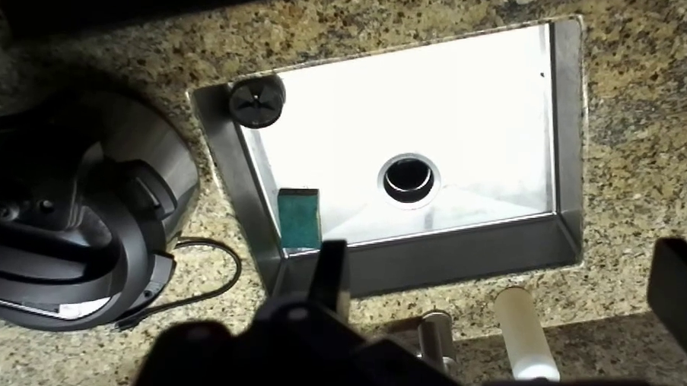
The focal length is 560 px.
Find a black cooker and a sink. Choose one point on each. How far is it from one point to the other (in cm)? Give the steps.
Black cooker: at (47, 237), depth ≈ 55.2 cm
Sink: at (572, 147), depth ≈ 87.5 cm
Offset across the image ≈ 63.2 cm
Depth offset = 87.5 − 55.2 = 32.3 cm
Distance = √(offset across the image² + depth offset²) = √(63.2² + 32.3²) = 71.0 cm
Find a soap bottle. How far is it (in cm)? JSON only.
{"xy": [525, 332], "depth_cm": 86.3}
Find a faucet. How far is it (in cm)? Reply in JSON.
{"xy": [437, 335], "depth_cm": 68.4}
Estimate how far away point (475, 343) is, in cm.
97.8
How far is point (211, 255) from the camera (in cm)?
88.6
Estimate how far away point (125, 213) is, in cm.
57.8
